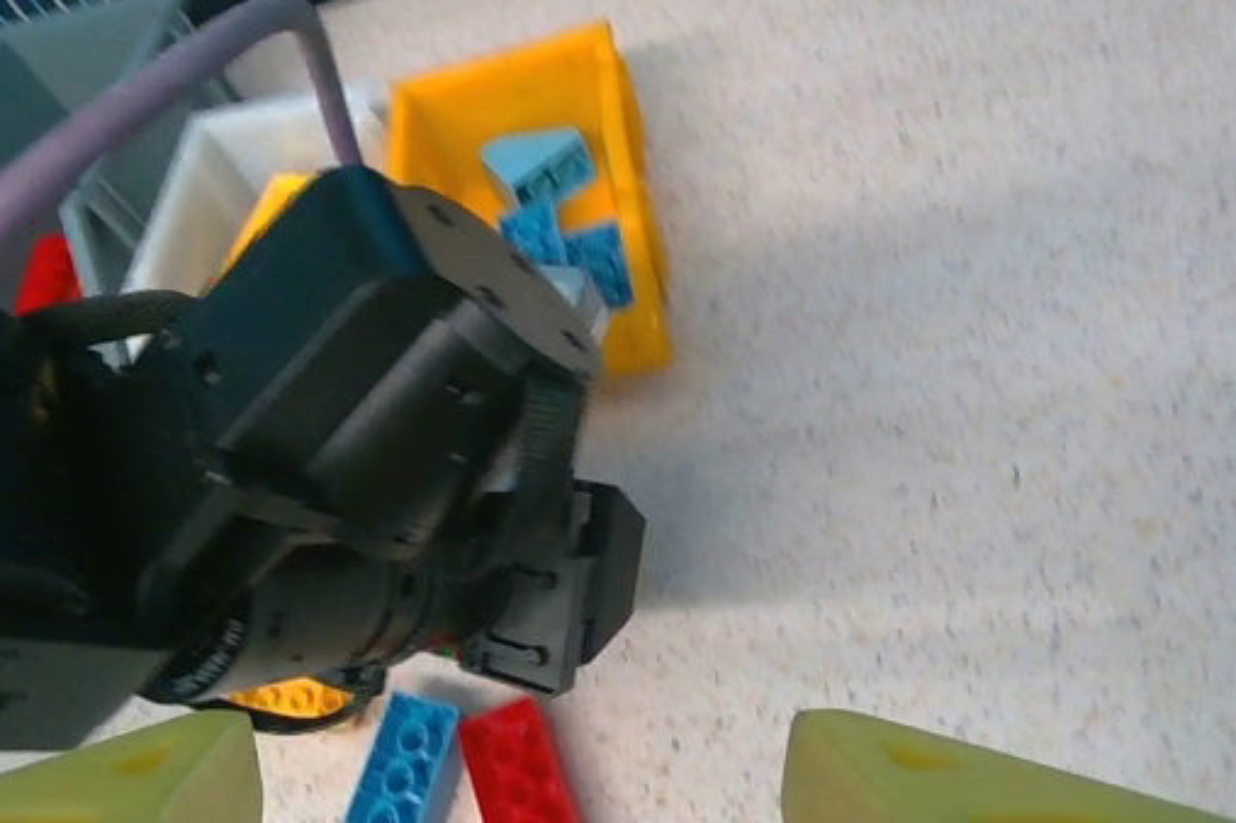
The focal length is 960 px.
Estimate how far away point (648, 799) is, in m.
0.35
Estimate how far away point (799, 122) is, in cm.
50.5
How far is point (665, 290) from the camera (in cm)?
44.3
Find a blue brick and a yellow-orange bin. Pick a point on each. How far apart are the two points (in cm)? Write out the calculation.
Blue brick: pixel (400, 802), depth ≈ 36.4 cm
Yellow-orange bin: pixel (568, 79), depth ≈ 49.4 cm
Offset across the image ≈ 32.9 cm
Depth offset = 49.4 − 36.4 = 13.0 cm
Distance = √(offset across the image² + depth offset²) = √(32.9² + 13.0²) = 35.4 cm
